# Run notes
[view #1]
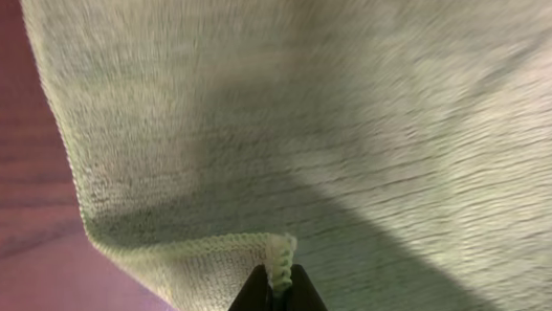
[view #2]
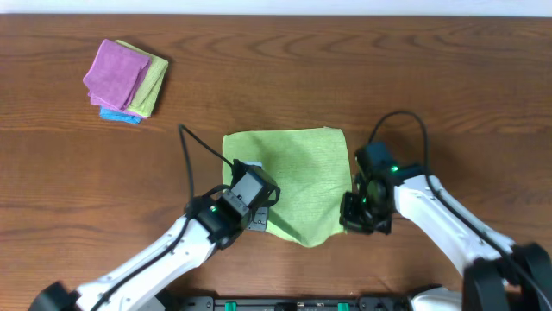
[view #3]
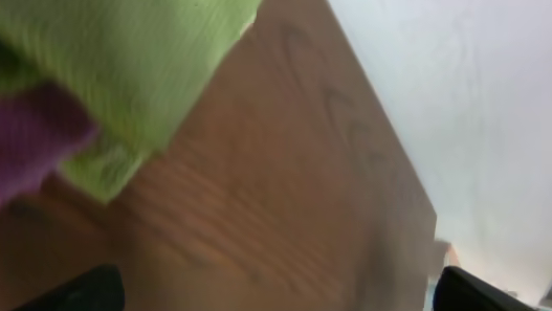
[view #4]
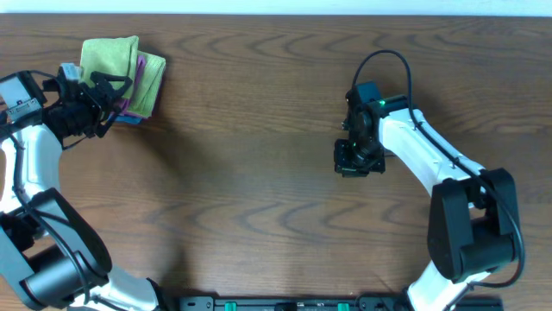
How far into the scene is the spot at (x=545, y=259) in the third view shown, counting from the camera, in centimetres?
It's roughly 122.2 centimeters from the lens.
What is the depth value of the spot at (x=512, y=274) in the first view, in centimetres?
Looks like 16.4 centimeters.
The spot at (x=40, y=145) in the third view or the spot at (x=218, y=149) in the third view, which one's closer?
Looks like the spot at (x=40, y=145) in the third view.
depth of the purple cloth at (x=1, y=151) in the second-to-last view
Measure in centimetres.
Maybe 9.7 centimeters.
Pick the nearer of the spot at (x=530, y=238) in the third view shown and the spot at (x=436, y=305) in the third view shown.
Pretty sure it's the spot at (x=436, y=305) in the third view shown.
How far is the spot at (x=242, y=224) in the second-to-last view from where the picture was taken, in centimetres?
Estimated at 32.7 centimeters.
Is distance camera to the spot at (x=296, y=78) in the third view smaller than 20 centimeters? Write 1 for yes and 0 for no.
0
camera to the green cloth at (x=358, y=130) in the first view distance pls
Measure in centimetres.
It's 15.3 centimeters away.
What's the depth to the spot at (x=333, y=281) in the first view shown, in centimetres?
Looks like 14.8 centimeters.
